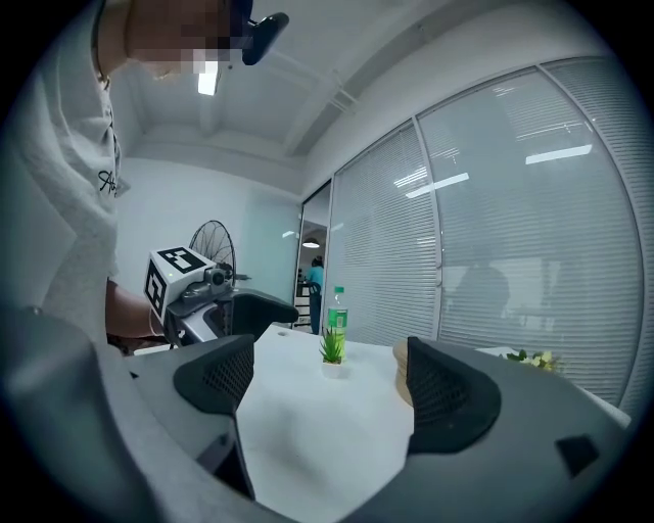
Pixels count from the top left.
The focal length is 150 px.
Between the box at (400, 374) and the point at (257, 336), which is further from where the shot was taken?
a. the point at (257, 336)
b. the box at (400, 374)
b. the box at (400, 374)
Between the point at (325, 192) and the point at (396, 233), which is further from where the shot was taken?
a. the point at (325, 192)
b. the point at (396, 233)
a. the point at (325, 192)
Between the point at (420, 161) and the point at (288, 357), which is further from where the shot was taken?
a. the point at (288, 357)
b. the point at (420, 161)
b. the point at (420, 161)
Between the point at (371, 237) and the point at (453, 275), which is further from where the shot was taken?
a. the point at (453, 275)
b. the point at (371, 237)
b. the point at (371, 237)
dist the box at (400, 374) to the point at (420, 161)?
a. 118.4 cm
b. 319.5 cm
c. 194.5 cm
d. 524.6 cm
a. 118.4 cm
